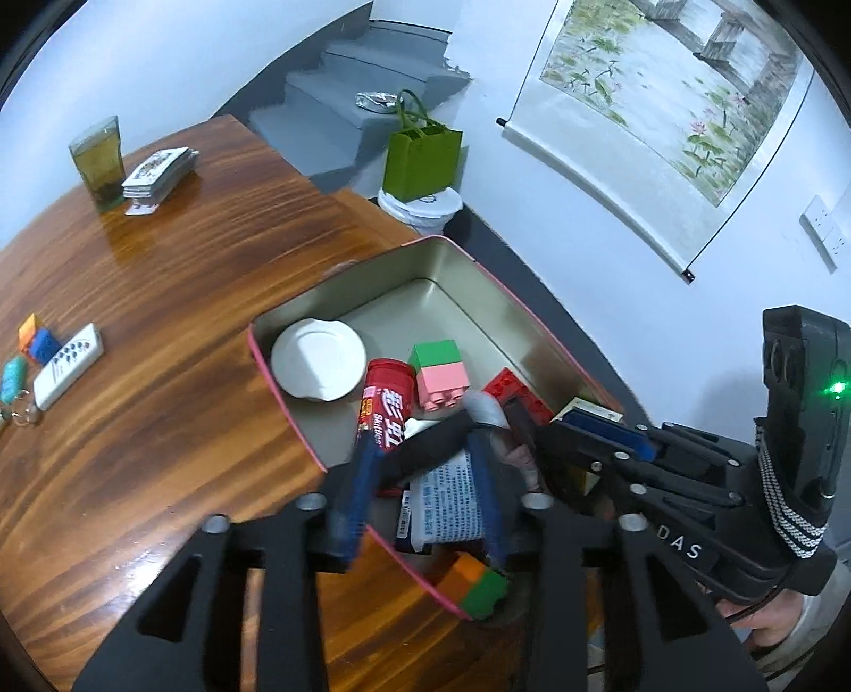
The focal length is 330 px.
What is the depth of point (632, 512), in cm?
9.3
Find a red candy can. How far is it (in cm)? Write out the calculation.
Pixel: (386, 410)
Endpoints: (360, 399), (413, 410)
Apparent size = √((413 − 360)² + (410 − 399)²) = 54 px
Real size ≈ 3.6 cm
Depth = focal length × real size ÷ apparent size = 330 × 3.6 ÷ 54 = 22.0 cm
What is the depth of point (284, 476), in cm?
19.7
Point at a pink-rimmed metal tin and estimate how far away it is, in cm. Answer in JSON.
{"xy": [447, 245], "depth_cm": 26.2}
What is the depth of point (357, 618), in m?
0.16
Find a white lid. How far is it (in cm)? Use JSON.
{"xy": [319, 360], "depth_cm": 22.1}
